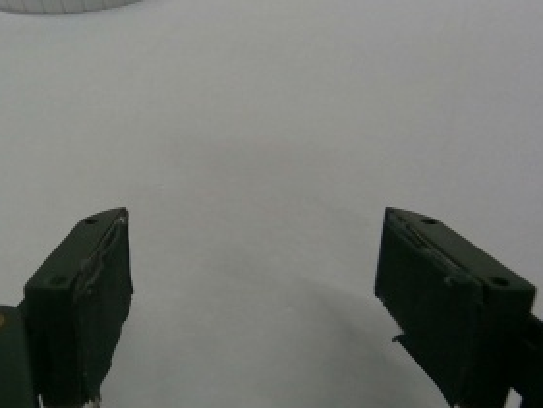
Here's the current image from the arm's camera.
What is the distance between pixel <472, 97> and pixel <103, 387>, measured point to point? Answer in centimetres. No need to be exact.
around 17 centimetres

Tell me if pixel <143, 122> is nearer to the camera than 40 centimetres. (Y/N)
Y

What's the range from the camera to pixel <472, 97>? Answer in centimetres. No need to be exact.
around 18 centimetres

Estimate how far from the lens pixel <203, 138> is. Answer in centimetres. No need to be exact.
around 16 centimetres

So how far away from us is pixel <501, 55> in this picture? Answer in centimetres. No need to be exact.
around 20 centimetres

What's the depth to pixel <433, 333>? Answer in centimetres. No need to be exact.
around 8 centimetres

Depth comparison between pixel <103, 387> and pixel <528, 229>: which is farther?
pixel <528, 229>

